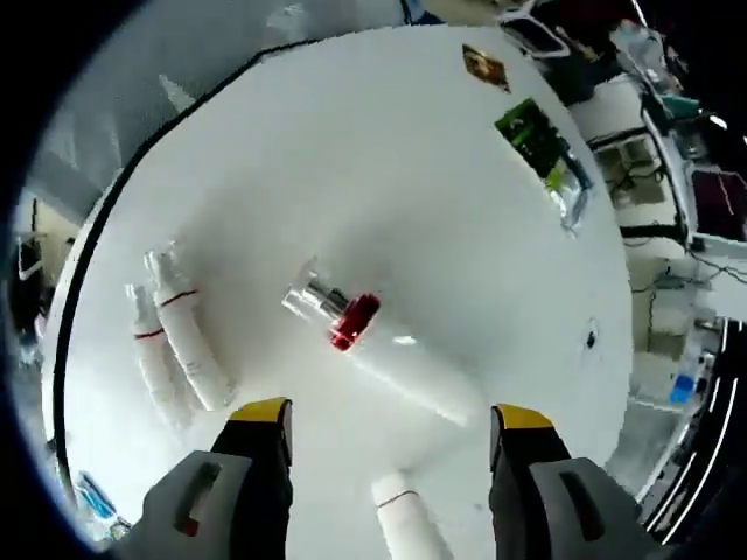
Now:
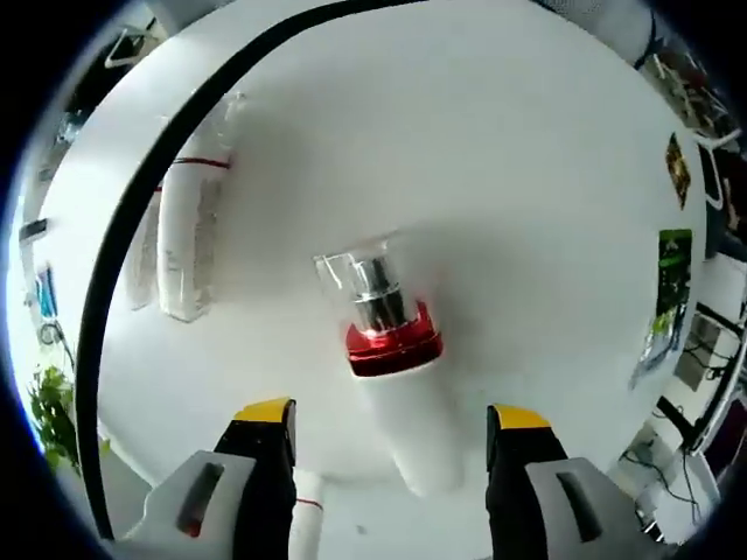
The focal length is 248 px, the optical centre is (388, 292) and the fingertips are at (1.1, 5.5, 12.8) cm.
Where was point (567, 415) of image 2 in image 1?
[537, 291]
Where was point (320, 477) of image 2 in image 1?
[401, 472]
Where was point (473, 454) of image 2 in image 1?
[481, 364]
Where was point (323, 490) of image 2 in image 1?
[410, 481]
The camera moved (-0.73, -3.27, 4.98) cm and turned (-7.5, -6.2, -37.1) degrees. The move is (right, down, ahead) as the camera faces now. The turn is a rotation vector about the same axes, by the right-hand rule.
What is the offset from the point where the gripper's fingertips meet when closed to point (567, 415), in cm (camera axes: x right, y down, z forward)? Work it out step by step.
In image 1: (537, 291)
Lens distortion: too large to triangulate
Depth ≈ 14.9 cm
Right of the camera ≈ 15.1 cm
Down from the camera ≈ 10.4 cm
Offset = (right, down, depth) − fingertips = (15.1, 10.4, 14.9) − (1.1, 5.5, 12.8) = (14.0, 4.9, 2.1) cm
If I closed now, would that point be between the fingertips? no
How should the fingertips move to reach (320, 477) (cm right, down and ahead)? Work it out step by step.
In image 1: (401, 472)
Lens distortion: too large to triangulate
Depth ≈ 16.7 cm
Right of the camera ≈ -6.0 cm
Down from the camera ≈ 16.3 cm
Offset = (right, down, depth) − fingertips = (-6.0, 16.3, 16.7) − (1.1, 5.5, 12.8) = (-7.1, 10.8, 3.9) cm
If I closed now, would that point be between the fingertips? no
